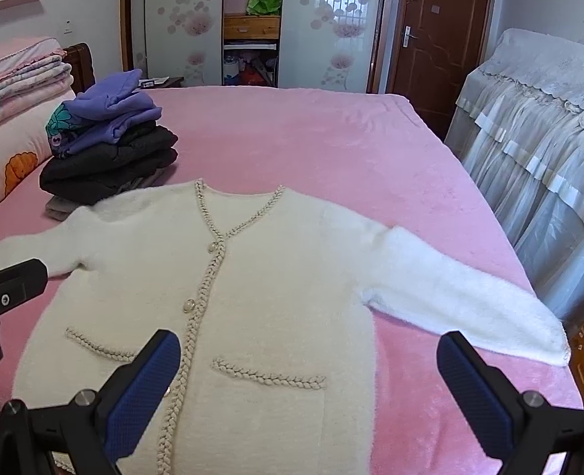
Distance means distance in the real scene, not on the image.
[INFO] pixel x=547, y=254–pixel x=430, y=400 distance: 101.6cm
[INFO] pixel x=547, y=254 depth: 89.5cm
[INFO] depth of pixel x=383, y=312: 44.1cm
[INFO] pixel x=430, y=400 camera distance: 32.9cm
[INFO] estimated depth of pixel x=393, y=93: 263.8cm
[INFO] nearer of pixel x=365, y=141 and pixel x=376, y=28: pixel x=365, y=141
